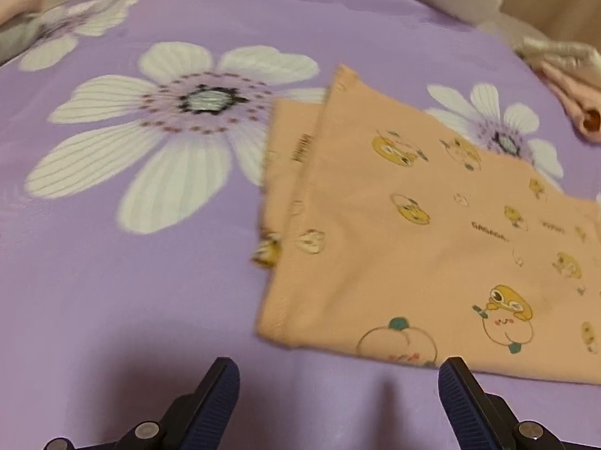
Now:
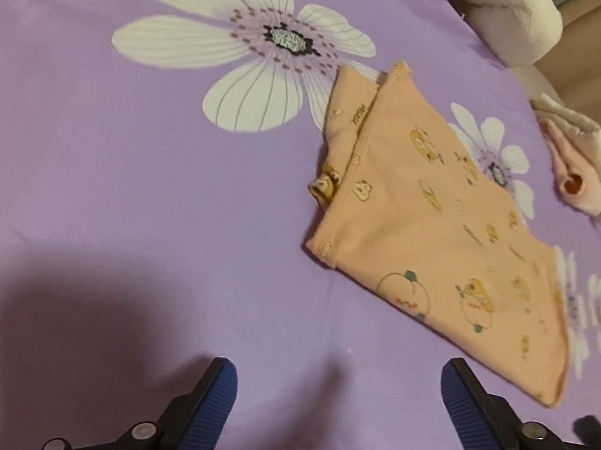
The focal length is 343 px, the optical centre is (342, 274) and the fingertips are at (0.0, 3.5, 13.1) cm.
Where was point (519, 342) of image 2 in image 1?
[579, 335]
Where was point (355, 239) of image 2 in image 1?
[314, 305]
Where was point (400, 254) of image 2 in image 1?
[379, 301]
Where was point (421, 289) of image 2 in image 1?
[418, 334]
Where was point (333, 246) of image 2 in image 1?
[284, 325]
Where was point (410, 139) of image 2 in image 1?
[374, 150]
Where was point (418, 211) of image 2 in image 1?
[394, 236]
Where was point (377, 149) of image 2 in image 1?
[325, 182]
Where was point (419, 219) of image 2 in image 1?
[398, 245]
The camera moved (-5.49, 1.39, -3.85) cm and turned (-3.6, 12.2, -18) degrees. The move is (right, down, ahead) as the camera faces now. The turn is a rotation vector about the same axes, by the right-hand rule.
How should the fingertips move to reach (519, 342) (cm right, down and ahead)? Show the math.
Same point in image 1: (579, 335)
Lens distortion: too large to triangulate
Depth ≈ 28.2 cm
Right of the camera ≈ 16.3 cm
Down from the camera ≈ 6.3 cm
From the fingertips = (right, down, depth) − fingertips = (16.3, 6.3, 28.2) − (0.0, 3.5, 13.1) = (16.3, 2.8, 15.1) cm
Between the fingers? no
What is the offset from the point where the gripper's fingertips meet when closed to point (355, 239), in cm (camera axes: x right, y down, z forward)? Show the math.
Same point in image 1: (314, 305)
Lens distortion: small
Without the rotation = (314, 305) rotated by (3.6, -12.2, 18) degrees = (234, 262)
Disparity in x = 234 − 355 = -121 px
Pixels from centre = 234 − 342 = -108 px
Depth = (focal length × move right − pixels from centre × move ahead) / disparity = (343 × (-5.49) − (-108) × (-3.85)) / (-121) = (-1883.07 − 415.8) / (-121) = -2298.87 / (-121) = 19.0 cm
Right of the camera = (x − centre x) × depth / focal length = (355 − 342) × 19.0 / 343 = 0.7 cm
Down from the camera = (y − centre y) × depth / focal length = (239 − 274) × 19.0 / 343 = -1.9 cm
From the fingertips = (right, down, depth) − fingertips = (0.7, -1.9, 19.0) − (0.0, 3.5, 13.1) = (0.7, -5.4, 5.9) cm
Between the fingers? no
